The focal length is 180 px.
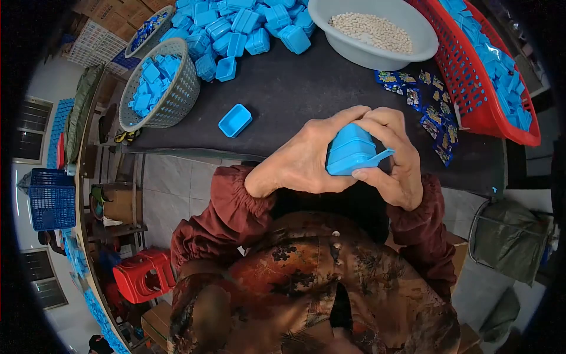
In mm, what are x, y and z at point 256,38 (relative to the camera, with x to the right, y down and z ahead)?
(-68, -296, 280)

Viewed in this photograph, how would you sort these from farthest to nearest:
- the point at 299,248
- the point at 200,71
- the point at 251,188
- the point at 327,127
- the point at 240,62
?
the point at 240,62 → the point at 200,71 → the point at 299,248 → the point at 251,188 → the point at 327,127

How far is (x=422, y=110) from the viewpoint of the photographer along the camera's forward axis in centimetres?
26.0

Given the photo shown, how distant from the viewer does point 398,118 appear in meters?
0.167

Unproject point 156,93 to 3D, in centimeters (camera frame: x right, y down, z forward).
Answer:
(-30.6, -20.3, 29.3)

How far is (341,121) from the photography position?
16.9cm

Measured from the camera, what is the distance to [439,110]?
0.250 meters

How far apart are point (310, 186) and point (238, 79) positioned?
287 mm

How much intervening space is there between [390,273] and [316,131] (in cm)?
20.4

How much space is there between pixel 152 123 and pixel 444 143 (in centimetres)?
58.0

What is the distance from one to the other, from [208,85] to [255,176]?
0.934 feet

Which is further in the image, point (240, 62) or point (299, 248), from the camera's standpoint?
point (240, 62)

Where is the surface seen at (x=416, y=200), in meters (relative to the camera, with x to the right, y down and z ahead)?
(0.148, 0.021, 0.173)

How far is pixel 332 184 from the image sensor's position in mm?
183

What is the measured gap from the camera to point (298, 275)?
204mm

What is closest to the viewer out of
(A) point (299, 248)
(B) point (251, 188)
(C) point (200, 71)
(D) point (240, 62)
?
(B) point (251, 188)

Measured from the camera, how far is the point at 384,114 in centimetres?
16.8

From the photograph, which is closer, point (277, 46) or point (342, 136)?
point (342, 136)

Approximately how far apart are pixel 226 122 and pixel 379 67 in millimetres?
314

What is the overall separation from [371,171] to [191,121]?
36.3 cm

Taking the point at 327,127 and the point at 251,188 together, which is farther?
the point at 251,188

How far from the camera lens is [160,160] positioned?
1.228 meters

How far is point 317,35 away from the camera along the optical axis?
29.7 cm
